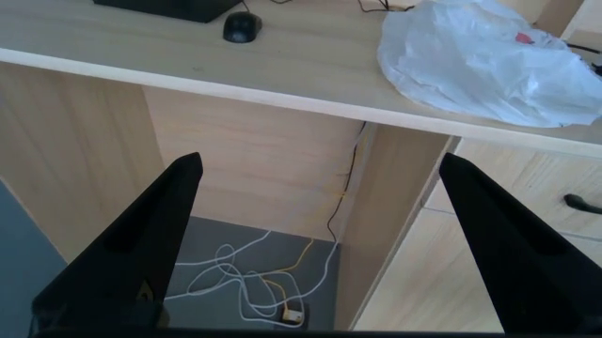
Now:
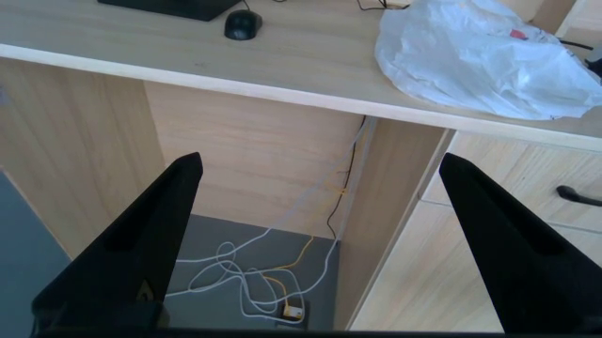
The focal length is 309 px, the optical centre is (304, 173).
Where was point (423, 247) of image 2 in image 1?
[426, 254]
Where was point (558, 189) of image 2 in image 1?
[565, 197]
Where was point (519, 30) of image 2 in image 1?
[525, 33]
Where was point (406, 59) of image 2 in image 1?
[410, 64]
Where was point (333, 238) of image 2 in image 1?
[333, 241]
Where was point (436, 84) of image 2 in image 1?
[441, 89]
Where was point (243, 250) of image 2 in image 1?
[242, 252]
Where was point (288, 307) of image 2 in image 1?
[287, 311]
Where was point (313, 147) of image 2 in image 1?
[313, 150]
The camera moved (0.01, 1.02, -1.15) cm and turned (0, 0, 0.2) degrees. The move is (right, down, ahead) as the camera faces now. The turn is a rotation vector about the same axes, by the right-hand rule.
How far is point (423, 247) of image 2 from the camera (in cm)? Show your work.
Same point in image 1: (426, 254)
Lens distortion: small
Without the rotation = (426, 254) rotated by (0, 0, -0.2) degrees = (426, 254)
Shift in y = 254 - 247 = 7 px, too small to triangulate
Estimated depth: about 55.5 cm
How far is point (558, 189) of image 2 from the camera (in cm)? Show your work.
Same point in image 1: (565, 197)
Lens distortion: small
Without the rotation = (565, 197) rotated by (0, 0, -0.2) degrees = (565, 196)
Shift in x = 565 - 558 = 7 px, too small to triangulate
Estimated depth: about 42.8 cm
